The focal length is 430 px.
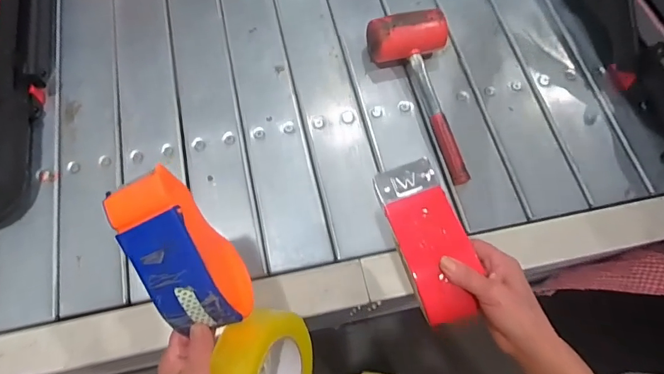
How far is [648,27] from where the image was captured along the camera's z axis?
2.435 ft

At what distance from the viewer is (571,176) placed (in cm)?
73.2

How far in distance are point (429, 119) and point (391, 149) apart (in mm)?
84

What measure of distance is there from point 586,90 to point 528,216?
0.879 feet

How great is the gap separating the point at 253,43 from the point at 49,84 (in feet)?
1.201

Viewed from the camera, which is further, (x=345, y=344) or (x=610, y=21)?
(x=345, y=344)

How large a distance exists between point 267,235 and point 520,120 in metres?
0.465

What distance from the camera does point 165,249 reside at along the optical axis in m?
0.342

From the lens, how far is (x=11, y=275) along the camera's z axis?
2.001 feet

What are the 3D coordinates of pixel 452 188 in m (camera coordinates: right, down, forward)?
(0.188, 0.002, 0.704)

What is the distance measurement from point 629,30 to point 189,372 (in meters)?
0.821

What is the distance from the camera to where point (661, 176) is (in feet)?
2.424

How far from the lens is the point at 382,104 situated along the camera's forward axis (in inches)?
29.47

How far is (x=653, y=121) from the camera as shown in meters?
0.766

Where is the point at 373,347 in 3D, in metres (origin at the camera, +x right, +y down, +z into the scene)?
(0.116, 0.464, 1.295)

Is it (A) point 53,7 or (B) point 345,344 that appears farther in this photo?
(B) point 345,344

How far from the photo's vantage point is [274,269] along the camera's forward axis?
637 millimetres

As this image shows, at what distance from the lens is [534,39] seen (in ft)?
2.703

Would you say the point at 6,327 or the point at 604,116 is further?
the point at 604,116

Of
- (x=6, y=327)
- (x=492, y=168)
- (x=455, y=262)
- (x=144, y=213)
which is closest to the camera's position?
(x=144, y=213)

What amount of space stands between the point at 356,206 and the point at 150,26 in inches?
20.05

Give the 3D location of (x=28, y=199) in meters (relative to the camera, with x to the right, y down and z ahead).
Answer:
(-0.473, 0.020, 0.642)

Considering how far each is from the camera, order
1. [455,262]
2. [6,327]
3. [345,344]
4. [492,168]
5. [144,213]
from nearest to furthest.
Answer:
1. [144,213]
2. [455,262]
3. [6,327]
4. [492,168]
5. [345,344]
